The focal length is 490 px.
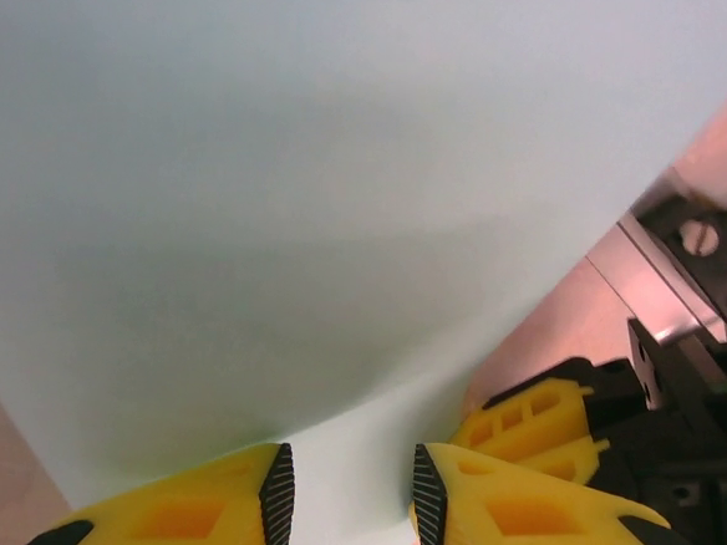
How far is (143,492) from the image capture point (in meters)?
0.067

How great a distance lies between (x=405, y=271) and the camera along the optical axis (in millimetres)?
106

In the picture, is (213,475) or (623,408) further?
(623,408)

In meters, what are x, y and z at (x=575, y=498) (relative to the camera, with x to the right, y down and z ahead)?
(0.029, 0.031, 0.067)

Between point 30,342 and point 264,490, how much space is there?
4.2 cm

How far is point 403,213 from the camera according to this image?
0.100m

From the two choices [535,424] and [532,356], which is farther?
[532,356]

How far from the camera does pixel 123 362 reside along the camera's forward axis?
7.6 centimetres

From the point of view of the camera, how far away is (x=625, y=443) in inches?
4.60

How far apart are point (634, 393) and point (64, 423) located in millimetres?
137

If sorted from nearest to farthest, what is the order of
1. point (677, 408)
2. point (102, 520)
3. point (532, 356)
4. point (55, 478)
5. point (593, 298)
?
point (102, 520) < point (55, 478) < point (677, 408) < point (532, 356) < point (593, 298)

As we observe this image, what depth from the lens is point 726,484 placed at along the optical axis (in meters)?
0.101

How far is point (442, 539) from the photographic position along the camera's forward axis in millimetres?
70

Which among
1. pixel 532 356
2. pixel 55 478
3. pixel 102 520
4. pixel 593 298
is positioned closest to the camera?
pixel 102 520

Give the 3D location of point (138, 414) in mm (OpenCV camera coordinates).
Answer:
(-39, 25, 83)

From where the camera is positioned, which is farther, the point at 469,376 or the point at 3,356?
the point at 469,376

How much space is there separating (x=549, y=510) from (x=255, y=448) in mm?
47

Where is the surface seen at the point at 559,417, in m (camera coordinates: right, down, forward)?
(0.057, 0.042, 0.141)

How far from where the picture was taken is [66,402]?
7.8cm

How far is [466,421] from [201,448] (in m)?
0.103

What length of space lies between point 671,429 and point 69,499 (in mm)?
128

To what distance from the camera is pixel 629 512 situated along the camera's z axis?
2.48 inches

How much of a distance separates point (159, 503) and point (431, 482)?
4.1cm
